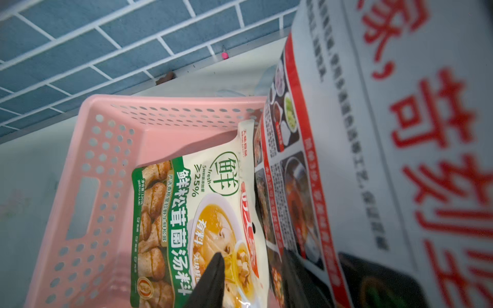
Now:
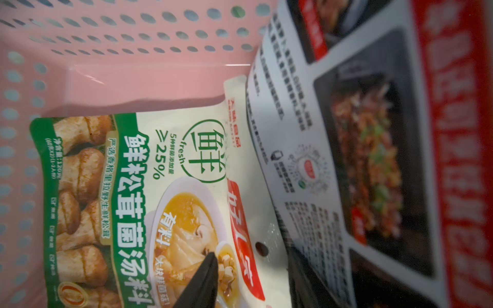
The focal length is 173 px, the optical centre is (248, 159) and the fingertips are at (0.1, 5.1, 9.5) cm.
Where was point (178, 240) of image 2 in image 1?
[208, 240]
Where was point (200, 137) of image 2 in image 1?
[220, 165]
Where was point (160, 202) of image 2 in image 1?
[196, 213]
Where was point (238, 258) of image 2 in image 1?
[248, 250]
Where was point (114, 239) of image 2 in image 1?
[169, 242]
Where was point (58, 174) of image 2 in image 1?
[141, 202]
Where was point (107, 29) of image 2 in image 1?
[173, 113]
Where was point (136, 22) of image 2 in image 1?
[191, 111]
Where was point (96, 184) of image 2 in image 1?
[160, 204]
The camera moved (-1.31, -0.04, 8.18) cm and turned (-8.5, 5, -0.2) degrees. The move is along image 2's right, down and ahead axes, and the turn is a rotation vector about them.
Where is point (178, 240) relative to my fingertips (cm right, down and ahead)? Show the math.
Match in image 1: (208, 240)
Lens distortion: small, but non-square pixels can throw off triangulation
Depth by eye: about 12.8 cm
Right of the camera: about -5.2 cm
Down from the camera: about 5.6 cm
Offset = (right, down, depth) - fingertips = (-5.2, 5.6, 12.8) - (0.1, 5.1, 9.5) = (-5.3, 0.5, 3.3) cm
Would the fingertips close on that exact spot? no
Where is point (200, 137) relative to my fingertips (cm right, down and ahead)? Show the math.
Match in image 1: (220, 165)
Lens distortion: small, but non-square pixels can throw off triangulation
Depth by eye: about 13.4 cm
Right of the camera = (x - centre x) * depth / focal length = (200 - 248) * 13.4 / 173 = -3.7 cm
Down from the camera = (y - centre y) * depth / focal length = (137 - 159) * 13.4 / 173 = -1.7 cm
Offset = (right, down, depth) - fingertips = (-3.7, -1.7, 13.4) - (0.1, 5.1, 9.5) = (-3.8, -6.8, 3.9) cm
Would the fingertips close on that exact spot? no
